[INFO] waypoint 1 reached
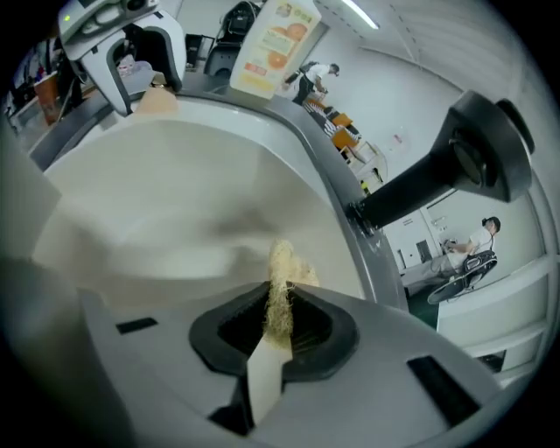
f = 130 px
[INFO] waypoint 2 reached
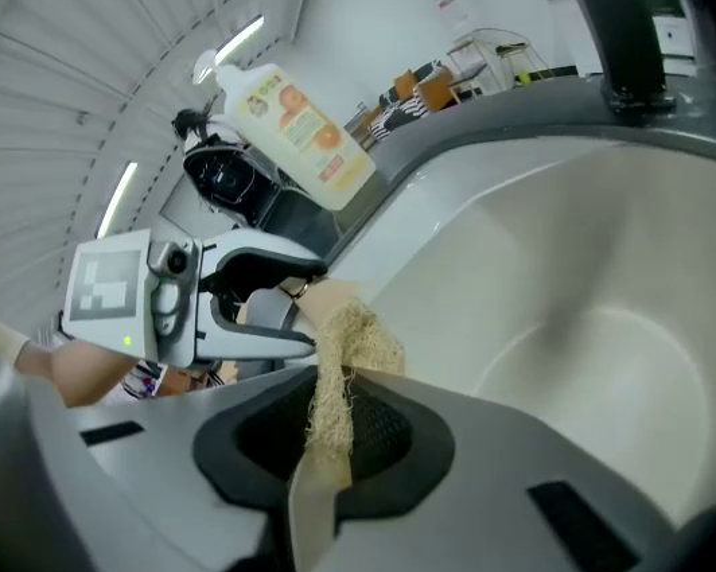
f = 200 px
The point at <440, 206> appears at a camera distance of 186 millimeters.
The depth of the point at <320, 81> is 2540 millimeters.
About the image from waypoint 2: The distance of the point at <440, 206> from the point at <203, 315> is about 228 millimeters.
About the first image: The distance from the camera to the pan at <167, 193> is 130 millimeters.
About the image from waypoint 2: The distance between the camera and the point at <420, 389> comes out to 84 millimeters.
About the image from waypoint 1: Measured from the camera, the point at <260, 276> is 158 millimeters away.
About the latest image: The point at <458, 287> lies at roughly 146 millimeters from the camera.
